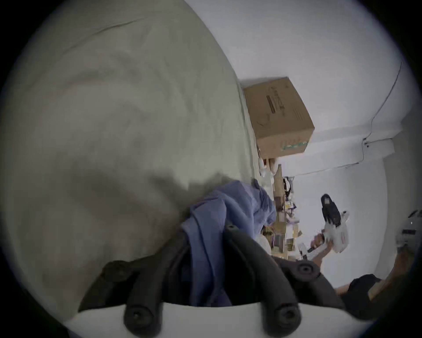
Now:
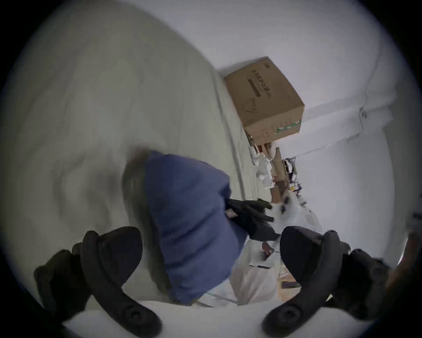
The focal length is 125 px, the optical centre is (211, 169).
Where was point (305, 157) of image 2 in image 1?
[304, 178]
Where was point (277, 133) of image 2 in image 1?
[283, 150]
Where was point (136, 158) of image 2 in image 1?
moved
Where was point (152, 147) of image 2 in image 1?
moved
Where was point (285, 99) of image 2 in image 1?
[298, 120]
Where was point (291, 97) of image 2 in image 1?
[303, 119]
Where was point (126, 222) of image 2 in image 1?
moved
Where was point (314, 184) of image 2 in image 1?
[309, 204]
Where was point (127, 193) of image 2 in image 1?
moved
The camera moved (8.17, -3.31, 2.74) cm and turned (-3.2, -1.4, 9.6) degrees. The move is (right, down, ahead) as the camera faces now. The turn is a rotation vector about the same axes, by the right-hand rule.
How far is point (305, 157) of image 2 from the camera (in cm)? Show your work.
Match in image 1: (304, 178)
Lens distortion: too large to triangulate
Depth ≈ 246.2 cm
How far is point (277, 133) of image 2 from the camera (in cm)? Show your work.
Match in image 1: (283, 150)
Lens distortion: too large to triangulate
Depth ≈ 102.1 cm
